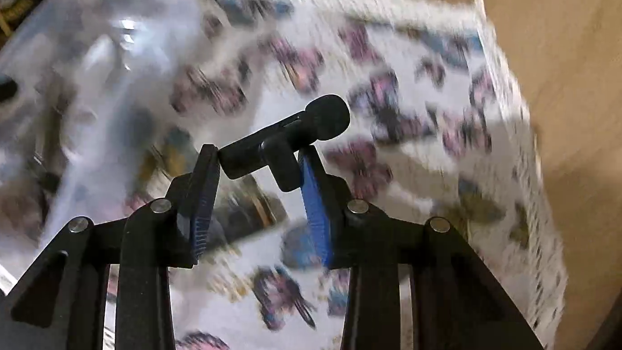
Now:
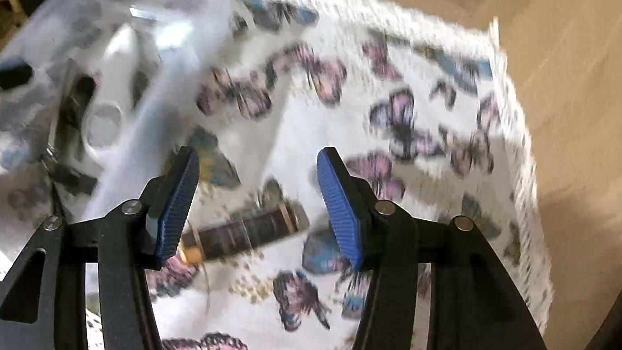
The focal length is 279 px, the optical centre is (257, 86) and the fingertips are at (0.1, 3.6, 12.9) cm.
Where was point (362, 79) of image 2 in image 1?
[340, 65]
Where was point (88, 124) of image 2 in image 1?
[67, 131]
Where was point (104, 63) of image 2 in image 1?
[83, 73]
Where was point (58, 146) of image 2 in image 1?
[45, 155]
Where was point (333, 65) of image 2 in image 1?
[309, 54]
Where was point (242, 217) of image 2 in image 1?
[217, 213]
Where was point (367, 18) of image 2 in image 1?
[344, 5]
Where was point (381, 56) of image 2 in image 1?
[360, 40]
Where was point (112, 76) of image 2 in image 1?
[88, 84]
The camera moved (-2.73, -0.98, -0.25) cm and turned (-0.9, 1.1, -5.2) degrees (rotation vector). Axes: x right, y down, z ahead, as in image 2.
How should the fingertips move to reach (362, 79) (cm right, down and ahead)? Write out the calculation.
In image 1: (340, 65)
Lens distortion: too large to triangulate
Estimated depth ~ 25.4 cm
Right of the camera ~ 10.1 cm
Down from the camera ~ -0.7 cm
From the fingertips = (right, down, depth) - fingertips = (10.1, -0.7, 25.4) - (0.1, 3.6, 12.9) = (10.0, -4.3, 12.5) cm
Between the fingers? no
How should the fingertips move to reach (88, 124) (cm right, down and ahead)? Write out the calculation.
In image 1: (67, 131)
Lens distortion: too large to triangulate
Estimated depth ~ 17.1 cm
Right of the camera ~ -12.0 cm
Down from the camera ~ 2.7 cm
From the fingertips = (right, down, depth) - fingertips = (-12.0, 2.7, 17.1) - (0.1, 3.6, 12.9) = (-12.1, -0.9, 4.2) cm
Between the fingers? no
